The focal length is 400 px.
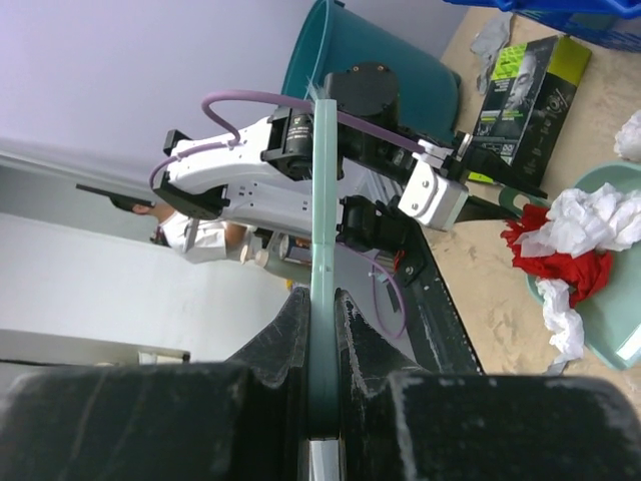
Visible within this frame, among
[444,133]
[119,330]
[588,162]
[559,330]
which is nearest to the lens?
[559,330]

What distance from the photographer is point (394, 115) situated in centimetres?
34.8

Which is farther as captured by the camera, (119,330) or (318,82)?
(119,330)

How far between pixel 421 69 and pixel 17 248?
2.896 m

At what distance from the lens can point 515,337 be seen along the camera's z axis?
481mm

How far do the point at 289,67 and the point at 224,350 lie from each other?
244.3 cm

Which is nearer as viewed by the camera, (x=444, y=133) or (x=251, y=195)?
(x=251, y=195)

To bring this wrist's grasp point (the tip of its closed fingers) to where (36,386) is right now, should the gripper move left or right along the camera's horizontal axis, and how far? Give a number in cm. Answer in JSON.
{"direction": "left", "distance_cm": 2.3}

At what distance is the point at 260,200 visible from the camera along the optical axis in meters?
0.632

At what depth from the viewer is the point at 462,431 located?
0.101ft

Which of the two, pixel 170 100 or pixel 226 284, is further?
pixel 226 284

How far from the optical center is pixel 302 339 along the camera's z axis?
9.5cm

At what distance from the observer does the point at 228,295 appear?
9.832 feet

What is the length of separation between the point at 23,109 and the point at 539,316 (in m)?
0.979

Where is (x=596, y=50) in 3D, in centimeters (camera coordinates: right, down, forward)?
(31.6, -23.1, 45.9)

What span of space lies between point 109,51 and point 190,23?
0.534ft

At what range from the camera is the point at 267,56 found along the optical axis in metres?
0.764

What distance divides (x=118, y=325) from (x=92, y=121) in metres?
2.172

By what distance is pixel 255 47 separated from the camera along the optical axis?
0.751m

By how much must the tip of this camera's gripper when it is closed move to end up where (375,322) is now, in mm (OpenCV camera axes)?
(94, 131, 631)

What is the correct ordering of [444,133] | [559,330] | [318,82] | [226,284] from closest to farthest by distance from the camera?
[559,330] → [318,82] → [444,133] → [226,284]

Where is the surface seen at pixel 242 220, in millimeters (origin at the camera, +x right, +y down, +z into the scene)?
(-142, -43, 655)

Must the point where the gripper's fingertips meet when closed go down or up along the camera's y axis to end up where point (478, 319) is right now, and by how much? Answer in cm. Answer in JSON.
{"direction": "down", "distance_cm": 8.3}

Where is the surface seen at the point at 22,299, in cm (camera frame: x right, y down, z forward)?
(-192.2, 32.9, 244.4)

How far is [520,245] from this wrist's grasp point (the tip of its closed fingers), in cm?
28.0

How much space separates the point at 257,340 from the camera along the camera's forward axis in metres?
0.093

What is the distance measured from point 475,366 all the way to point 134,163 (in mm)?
807
